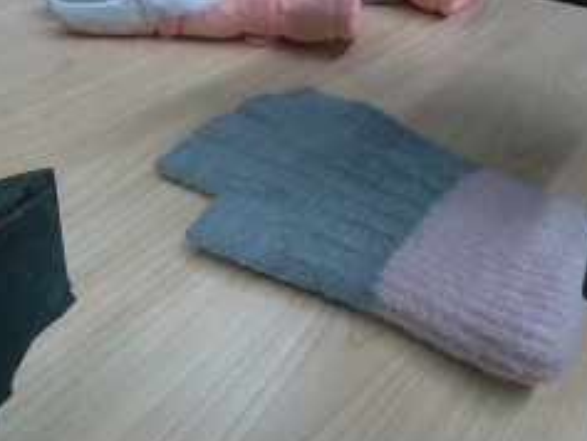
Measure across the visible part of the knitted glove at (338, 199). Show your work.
Physical span ~ 15.3 cm
Endpoints: (189, 136), (583, 304)
Span in the image = sqrt((583 - 189)**2 + (304 - 136)**2) = 428 px
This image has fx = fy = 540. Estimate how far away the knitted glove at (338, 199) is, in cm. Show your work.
Depth = focal length * physical span / span in the image = 540 * 15.3 / 428 = 19.3 cm
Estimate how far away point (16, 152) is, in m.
0.23
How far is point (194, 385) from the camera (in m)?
0.14
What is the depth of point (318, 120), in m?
0.24
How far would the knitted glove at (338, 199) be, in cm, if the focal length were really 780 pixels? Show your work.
Depth = focal length * physical span / span in the image = 780 * 15.3 / 428 = 27.9 cm
